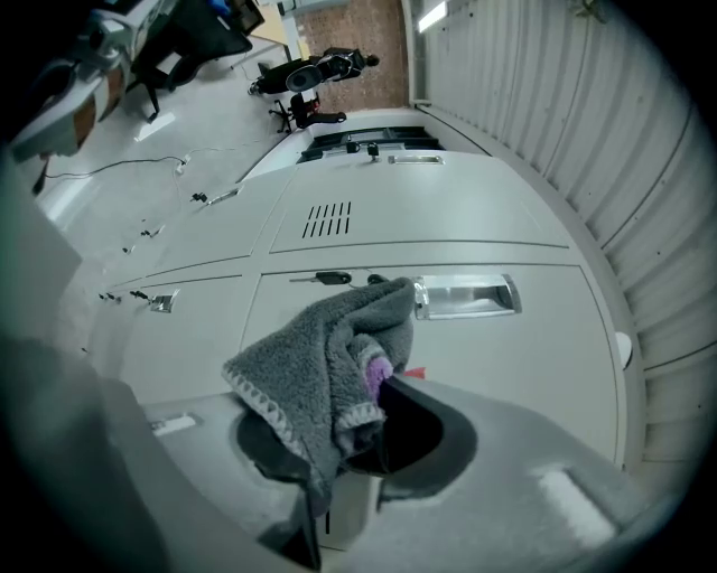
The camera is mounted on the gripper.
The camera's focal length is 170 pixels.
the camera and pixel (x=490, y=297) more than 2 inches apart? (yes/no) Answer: Yes
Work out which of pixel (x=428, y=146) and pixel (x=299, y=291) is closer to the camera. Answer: pixel (x=299, y=291)
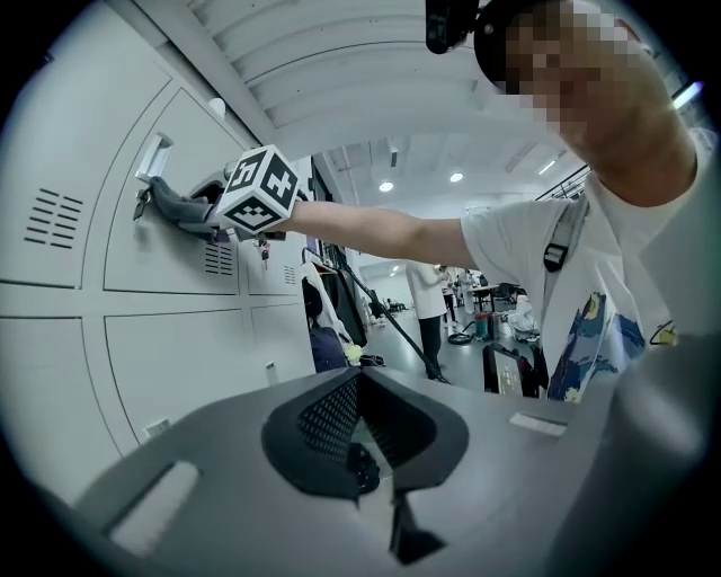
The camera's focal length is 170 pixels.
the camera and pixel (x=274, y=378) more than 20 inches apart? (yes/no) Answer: No
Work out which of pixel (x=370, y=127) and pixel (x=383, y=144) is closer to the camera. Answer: pixel (x=370, y=127)
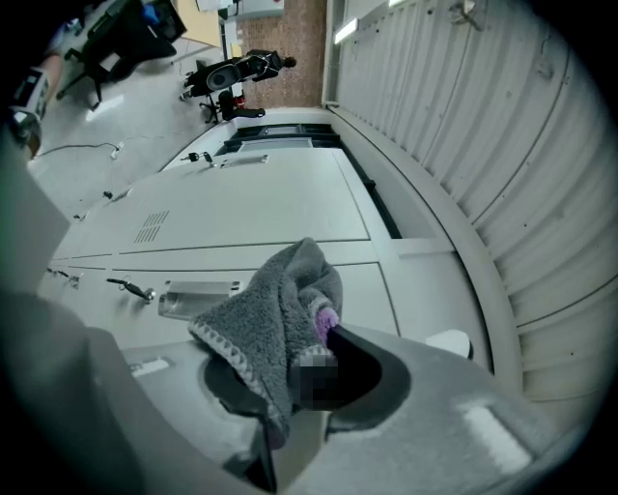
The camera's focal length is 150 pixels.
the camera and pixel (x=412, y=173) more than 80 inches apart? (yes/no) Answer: No
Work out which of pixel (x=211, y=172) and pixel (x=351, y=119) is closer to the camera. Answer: pixel (x=211, y=172)
